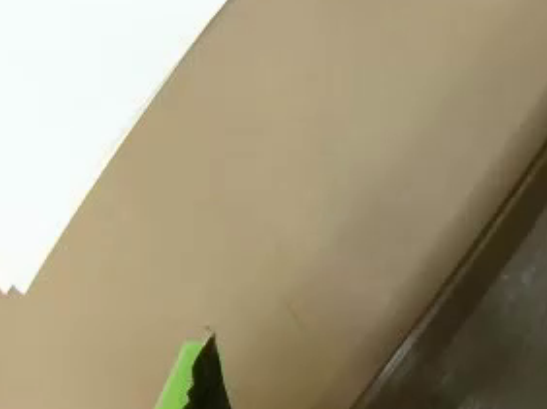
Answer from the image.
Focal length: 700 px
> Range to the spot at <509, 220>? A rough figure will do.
9 inches
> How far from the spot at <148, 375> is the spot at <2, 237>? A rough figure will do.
3 inches
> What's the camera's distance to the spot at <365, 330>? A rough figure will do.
10 inches
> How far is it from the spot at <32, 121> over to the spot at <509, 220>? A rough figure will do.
7 inches
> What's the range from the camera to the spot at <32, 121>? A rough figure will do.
10 inches
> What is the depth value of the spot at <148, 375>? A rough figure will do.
10 inches
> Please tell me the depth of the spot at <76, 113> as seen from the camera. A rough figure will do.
10 inches
